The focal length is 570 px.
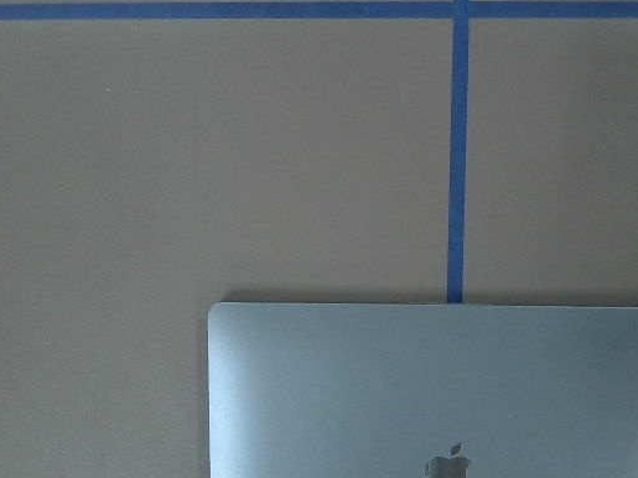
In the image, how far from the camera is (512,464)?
351 mm

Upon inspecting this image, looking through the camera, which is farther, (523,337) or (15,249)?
(15,249)

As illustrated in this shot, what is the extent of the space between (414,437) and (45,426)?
0.799ft

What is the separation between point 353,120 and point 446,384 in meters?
0.173

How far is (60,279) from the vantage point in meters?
0.380

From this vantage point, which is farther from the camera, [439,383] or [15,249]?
[15,249]

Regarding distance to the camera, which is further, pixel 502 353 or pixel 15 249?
pixel 15 249

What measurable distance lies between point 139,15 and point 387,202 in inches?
7.49

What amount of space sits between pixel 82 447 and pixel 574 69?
1.295 feet

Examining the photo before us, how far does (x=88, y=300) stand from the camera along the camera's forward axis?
1.245ft

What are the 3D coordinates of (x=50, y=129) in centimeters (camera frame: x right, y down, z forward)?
(-16.9, -6.9, 37.2)

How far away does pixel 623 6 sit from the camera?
13.00 inches

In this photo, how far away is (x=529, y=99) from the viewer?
341 millimetres

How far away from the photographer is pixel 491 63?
341 millimetres

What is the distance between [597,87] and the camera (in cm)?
33.6

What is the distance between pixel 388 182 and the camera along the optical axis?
354mm

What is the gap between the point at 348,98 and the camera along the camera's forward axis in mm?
352

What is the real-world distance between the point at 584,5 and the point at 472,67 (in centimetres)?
7.4

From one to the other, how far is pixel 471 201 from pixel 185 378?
0.215 meters

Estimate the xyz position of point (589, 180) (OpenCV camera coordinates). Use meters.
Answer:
(0.164, -0.036, 0.342)

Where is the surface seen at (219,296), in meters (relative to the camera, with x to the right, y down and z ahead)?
(-0.063, 0.037, 0.371)
